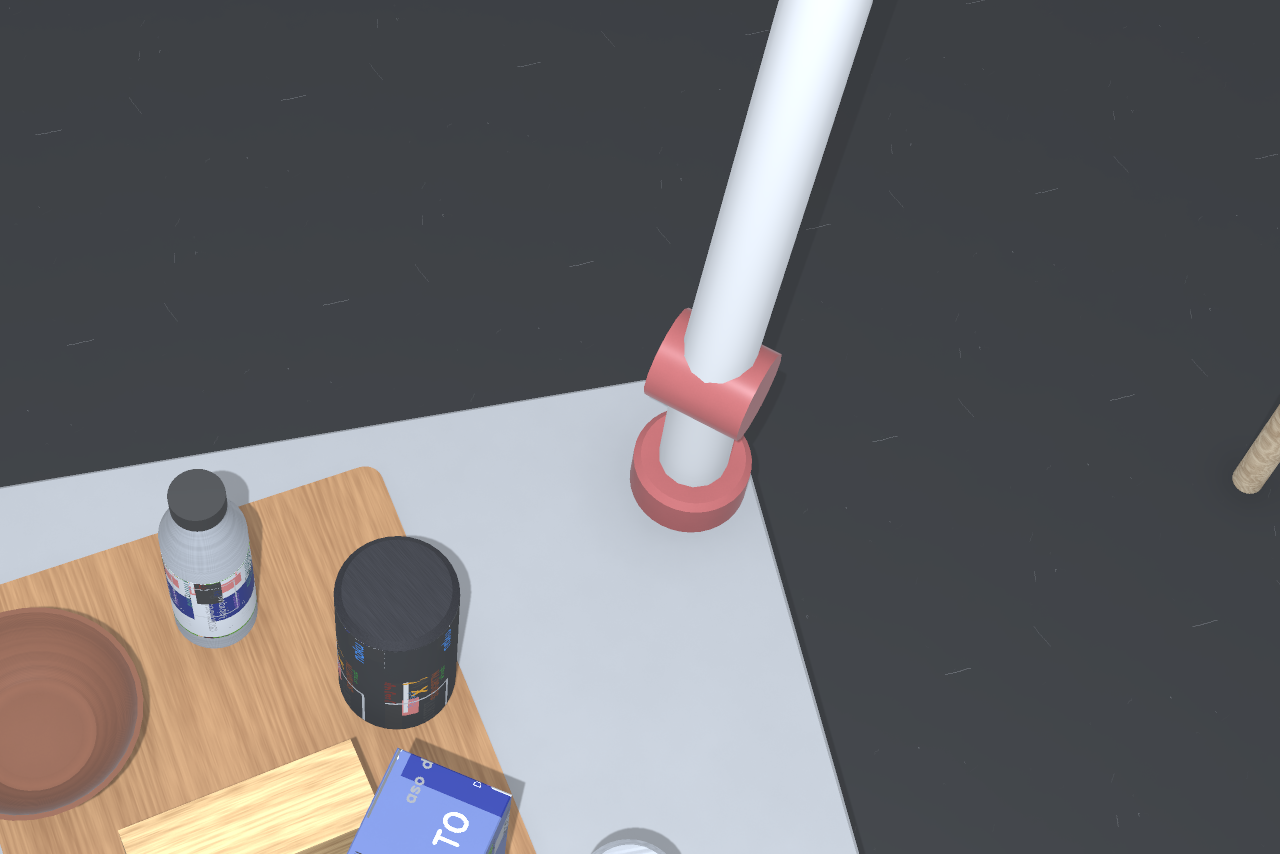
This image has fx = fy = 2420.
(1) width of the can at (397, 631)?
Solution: Approx. 6 cm.
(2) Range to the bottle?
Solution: Approx. 128 cm.
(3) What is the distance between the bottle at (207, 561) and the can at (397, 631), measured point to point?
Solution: Approx. 11 cm.
